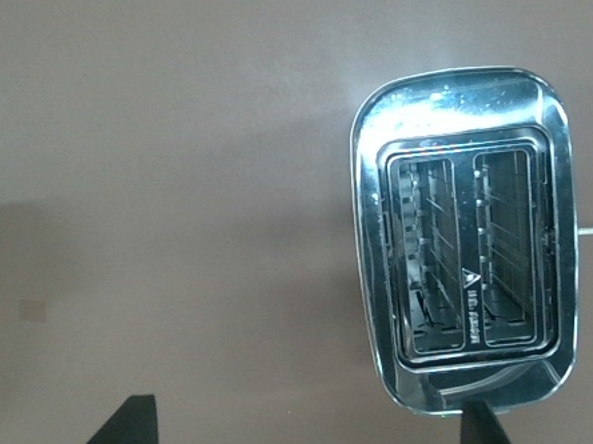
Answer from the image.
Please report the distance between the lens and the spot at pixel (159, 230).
566 mm.
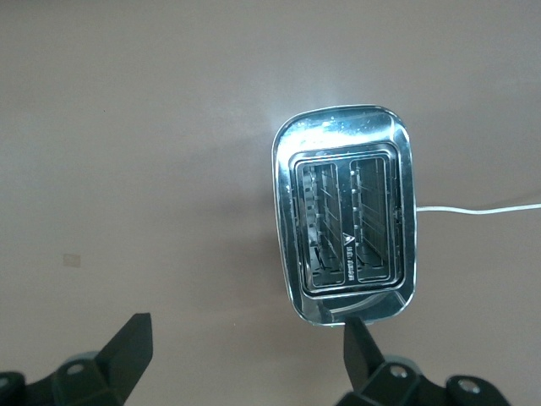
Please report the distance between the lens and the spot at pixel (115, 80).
517 mm.
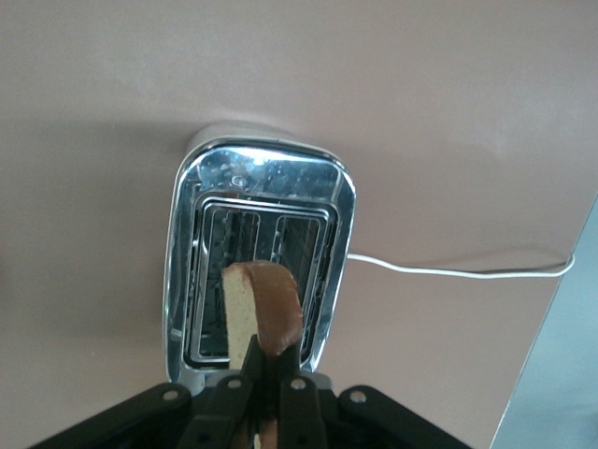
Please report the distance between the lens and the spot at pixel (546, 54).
514 mm.
